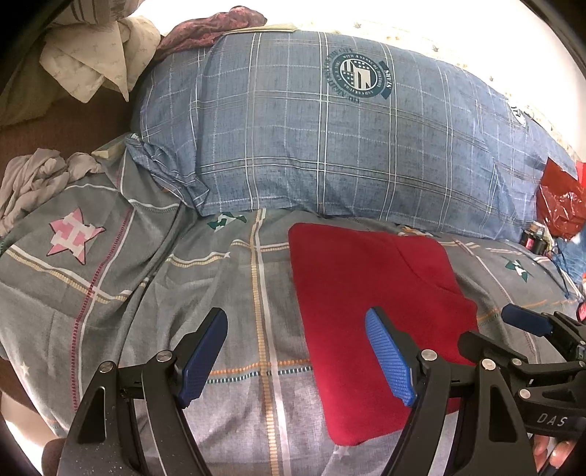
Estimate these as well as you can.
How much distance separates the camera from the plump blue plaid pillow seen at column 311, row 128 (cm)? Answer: 45.9 cm
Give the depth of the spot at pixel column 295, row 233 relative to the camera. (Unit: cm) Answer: 36.3 cm
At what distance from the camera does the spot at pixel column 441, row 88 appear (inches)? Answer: 15.9 in
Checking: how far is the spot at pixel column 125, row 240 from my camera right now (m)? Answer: 0.283 m
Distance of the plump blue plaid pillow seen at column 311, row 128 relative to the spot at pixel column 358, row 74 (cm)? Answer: 19.3 cm
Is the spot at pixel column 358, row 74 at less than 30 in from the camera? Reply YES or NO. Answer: YES
